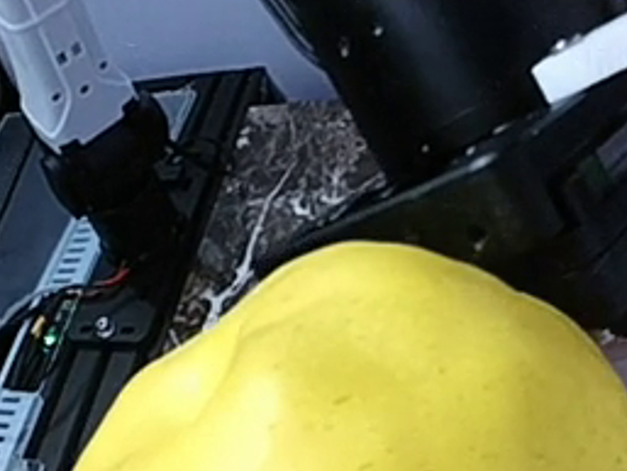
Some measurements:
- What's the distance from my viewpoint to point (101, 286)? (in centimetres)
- about 61.2 cm
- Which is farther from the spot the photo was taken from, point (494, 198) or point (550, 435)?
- point (494, 198)
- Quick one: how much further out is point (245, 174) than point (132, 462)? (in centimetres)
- about 59.4 cm
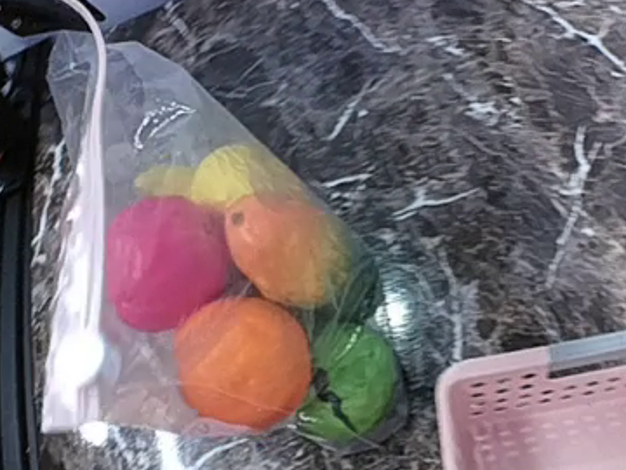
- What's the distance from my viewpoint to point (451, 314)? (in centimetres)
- about 42.3 cm
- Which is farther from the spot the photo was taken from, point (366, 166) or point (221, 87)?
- point (221, 87)
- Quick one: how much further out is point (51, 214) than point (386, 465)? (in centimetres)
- about 20.9 cm
